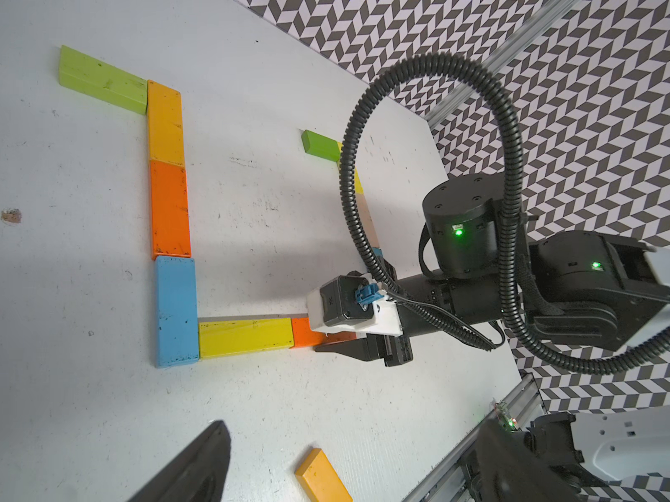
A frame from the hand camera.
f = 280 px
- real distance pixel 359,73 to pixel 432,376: 613 millimetres
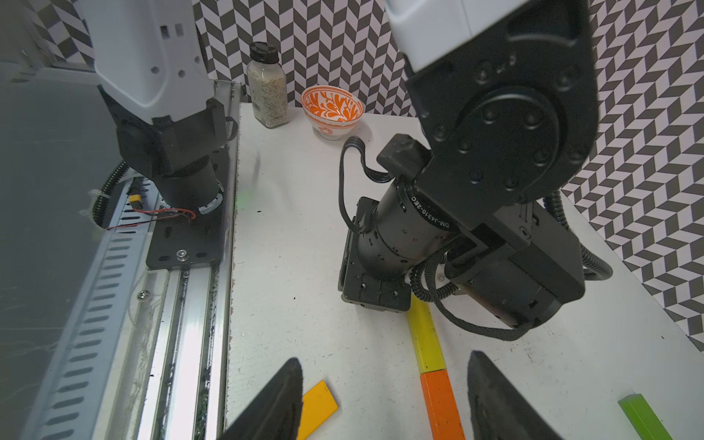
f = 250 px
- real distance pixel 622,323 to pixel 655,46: 468 millimetres
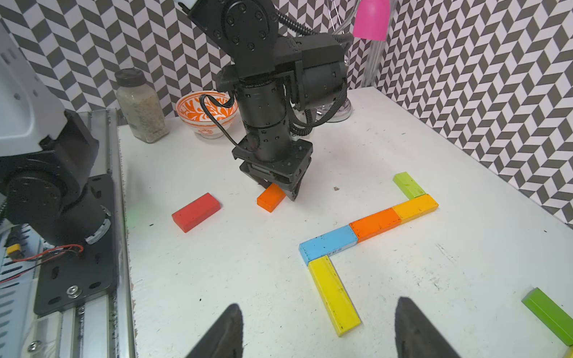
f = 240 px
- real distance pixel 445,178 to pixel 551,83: 234 millimetres
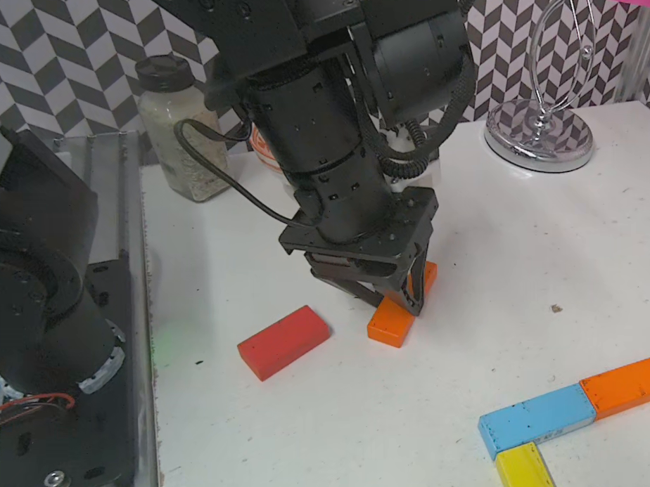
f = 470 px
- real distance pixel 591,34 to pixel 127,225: 662 millimetres
